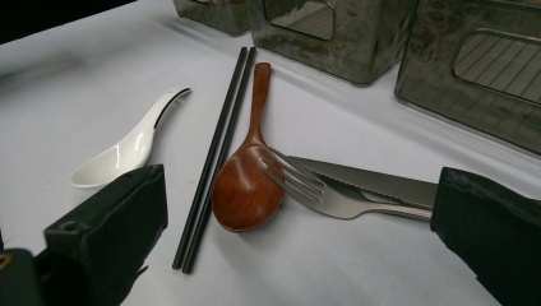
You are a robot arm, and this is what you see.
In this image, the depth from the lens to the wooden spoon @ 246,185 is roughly 6.2in.
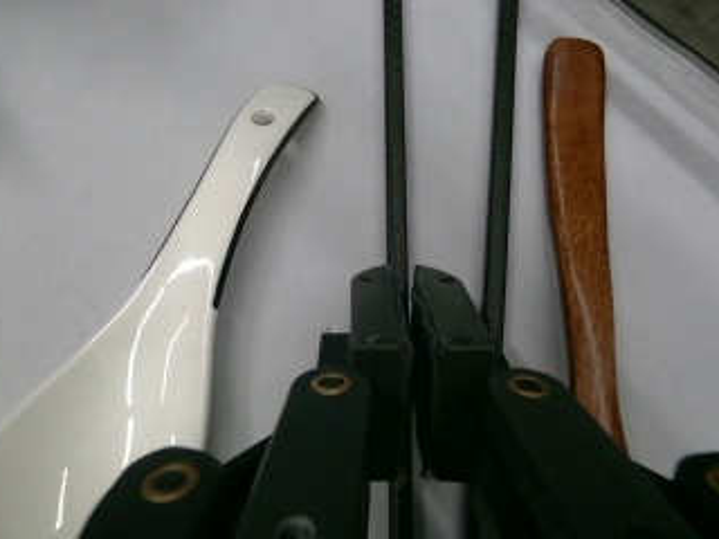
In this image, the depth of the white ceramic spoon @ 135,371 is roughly 3.9in.
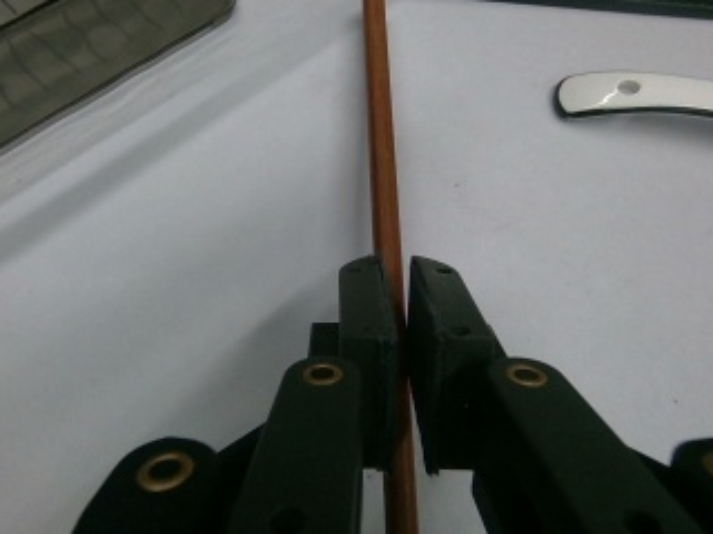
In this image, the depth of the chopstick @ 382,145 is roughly 5.3in.
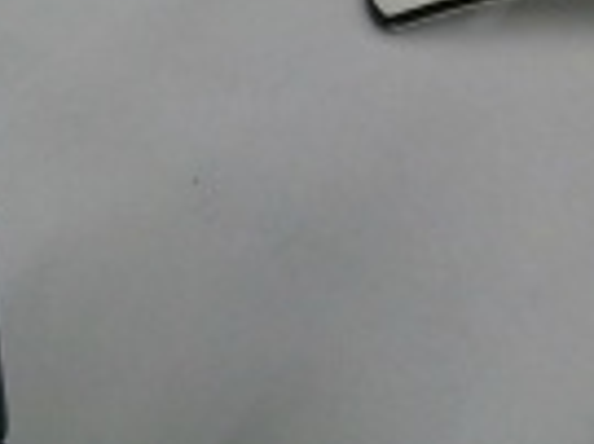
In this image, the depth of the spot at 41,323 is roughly 5.5in.
